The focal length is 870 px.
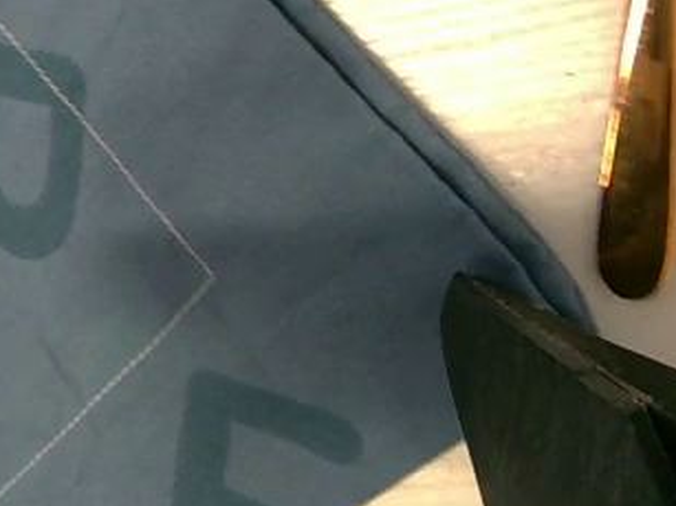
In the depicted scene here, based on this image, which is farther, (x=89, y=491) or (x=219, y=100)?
(x=89, y=491)

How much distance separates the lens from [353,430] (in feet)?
0.551

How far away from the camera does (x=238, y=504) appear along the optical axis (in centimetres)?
17.9

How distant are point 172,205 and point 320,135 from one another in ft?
0.111

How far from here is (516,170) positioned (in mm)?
149

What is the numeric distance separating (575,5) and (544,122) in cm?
1.9

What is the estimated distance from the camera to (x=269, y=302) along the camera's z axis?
0.167 m

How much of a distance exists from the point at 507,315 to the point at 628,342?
1.37 inches

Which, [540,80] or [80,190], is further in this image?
[80,190]

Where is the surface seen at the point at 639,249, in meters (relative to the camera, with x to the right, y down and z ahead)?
(0.046, -0.001, 0.146)

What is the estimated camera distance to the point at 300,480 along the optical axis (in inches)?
6.84

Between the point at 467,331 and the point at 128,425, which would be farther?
the point at 128,425

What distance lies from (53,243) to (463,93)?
0.091 m

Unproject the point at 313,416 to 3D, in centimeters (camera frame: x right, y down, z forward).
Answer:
(-0.5, 3.1, 17.0)

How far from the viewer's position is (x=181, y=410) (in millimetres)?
179

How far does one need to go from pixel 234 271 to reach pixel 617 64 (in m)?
0.076

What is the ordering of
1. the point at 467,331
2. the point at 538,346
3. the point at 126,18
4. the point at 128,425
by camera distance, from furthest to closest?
1. the point at 128,425
2. the point at 126,18
3. the point at 467,331
4. the point at 538,346

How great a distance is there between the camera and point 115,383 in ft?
0.599

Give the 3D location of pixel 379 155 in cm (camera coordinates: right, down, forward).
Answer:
(0.7, -1.7, 15.5)

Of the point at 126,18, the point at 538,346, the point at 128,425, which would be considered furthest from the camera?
the point at 128,425

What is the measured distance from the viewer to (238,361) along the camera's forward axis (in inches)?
6.78

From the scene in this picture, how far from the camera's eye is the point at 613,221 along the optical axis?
0.147 meters
